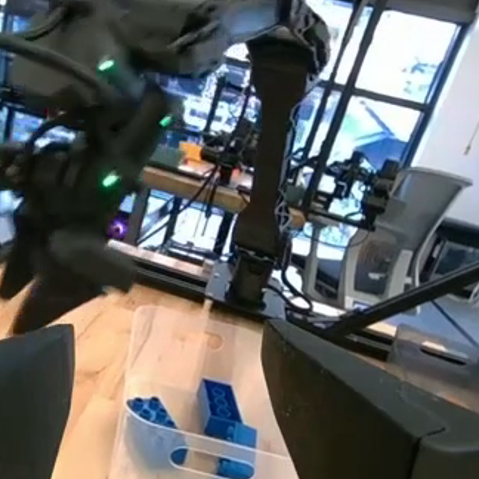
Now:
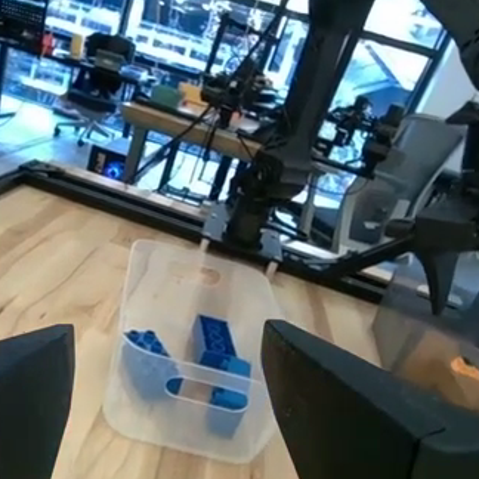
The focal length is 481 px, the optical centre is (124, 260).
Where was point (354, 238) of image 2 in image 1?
[359, 289]
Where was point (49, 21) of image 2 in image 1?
hidden
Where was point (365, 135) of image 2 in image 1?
[363, 188]
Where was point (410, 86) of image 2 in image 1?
[405, 138]
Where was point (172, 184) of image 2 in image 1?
[176, 238]
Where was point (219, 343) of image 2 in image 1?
[224, 409]
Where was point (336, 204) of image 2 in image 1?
[339, 257]
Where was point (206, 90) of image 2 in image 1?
[205, 150]
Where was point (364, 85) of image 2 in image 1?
[361, 137]
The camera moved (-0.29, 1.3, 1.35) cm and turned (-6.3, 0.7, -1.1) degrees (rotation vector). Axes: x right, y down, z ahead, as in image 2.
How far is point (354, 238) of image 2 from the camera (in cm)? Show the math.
In image 1: (359, 289)
Lens distortion: small
Without the rotation = (359, 289) rotated by (6.3, -0.7, 1.1) degrees = (351, 240)
Parallax in x = 351 - 354 = -3 px, too small to triangulate
Depth by eye: about 219.3 cm
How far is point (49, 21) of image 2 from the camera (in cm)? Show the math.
In image 1: hidden, so can't triangulate
Depth by eye: about 380.2 cm
